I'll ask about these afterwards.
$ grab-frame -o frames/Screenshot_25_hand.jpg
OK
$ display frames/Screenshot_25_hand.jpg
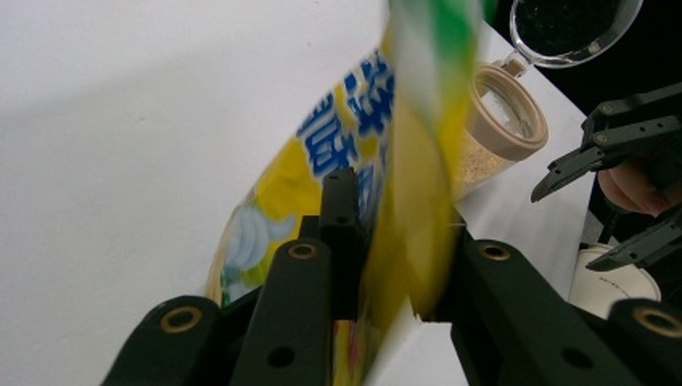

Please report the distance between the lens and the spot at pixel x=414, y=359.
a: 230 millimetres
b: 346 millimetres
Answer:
a
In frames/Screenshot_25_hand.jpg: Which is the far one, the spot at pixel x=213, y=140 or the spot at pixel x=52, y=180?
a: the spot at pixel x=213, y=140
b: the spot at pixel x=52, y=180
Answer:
a
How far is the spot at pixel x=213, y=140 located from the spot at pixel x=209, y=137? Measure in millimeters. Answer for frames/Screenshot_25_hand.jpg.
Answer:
3 millimetres.
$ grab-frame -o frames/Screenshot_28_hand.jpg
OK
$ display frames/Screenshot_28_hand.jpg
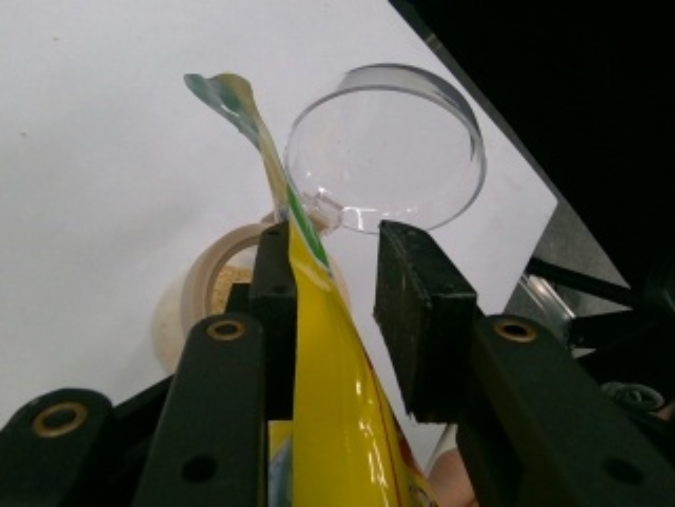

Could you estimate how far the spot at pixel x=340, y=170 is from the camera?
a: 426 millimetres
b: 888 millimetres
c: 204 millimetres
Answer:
c
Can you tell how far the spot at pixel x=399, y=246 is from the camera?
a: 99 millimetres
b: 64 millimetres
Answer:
a
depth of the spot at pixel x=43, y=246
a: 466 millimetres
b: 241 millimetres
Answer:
b
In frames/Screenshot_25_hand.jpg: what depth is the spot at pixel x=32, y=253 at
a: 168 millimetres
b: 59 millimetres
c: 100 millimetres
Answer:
a
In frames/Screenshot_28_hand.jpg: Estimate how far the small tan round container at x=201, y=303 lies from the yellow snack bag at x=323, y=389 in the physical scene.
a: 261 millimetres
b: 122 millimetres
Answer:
b
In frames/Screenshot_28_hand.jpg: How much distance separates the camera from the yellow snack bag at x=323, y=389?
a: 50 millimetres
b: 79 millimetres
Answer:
b
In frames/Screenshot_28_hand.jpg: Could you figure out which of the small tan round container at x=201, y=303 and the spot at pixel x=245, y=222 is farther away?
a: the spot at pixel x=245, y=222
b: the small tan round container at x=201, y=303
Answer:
a
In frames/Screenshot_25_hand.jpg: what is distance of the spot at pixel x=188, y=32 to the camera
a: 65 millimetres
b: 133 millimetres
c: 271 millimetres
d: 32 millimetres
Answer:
c
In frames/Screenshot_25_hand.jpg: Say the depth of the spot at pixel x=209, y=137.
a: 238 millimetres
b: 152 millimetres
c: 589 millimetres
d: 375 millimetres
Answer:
a
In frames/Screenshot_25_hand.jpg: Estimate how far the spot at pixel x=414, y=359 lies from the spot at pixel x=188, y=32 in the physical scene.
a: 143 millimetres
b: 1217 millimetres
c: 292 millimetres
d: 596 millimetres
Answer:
c
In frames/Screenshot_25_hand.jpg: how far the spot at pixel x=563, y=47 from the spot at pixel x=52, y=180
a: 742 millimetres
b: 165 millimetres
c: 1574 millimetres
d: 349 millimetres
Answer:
d
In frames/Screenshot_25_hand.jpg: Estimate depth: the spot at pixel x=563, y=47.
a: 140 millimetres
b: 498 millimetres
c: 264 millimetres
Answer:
c
